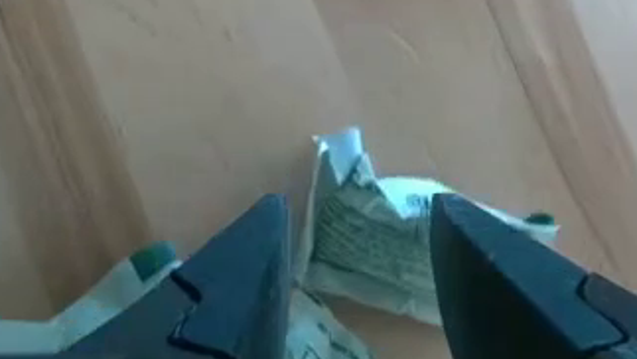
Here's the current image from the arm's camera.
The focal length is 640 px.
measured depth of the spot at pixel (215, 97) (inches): 5
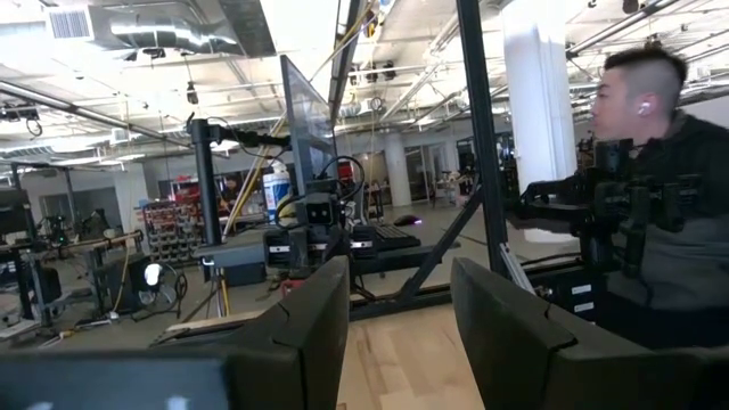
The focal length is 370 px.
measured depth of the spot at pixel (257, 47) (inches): 122
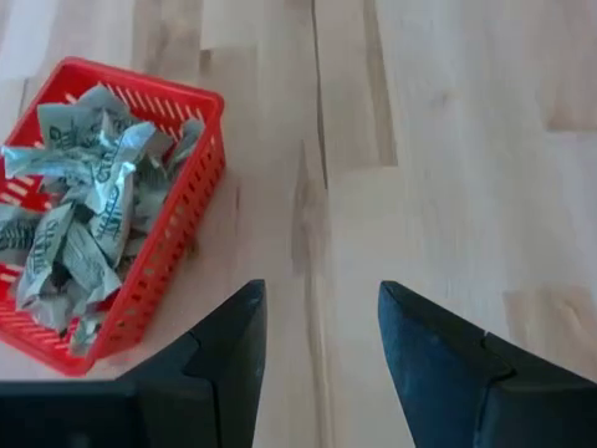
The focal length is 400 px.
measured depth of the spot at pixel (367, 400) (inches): 8
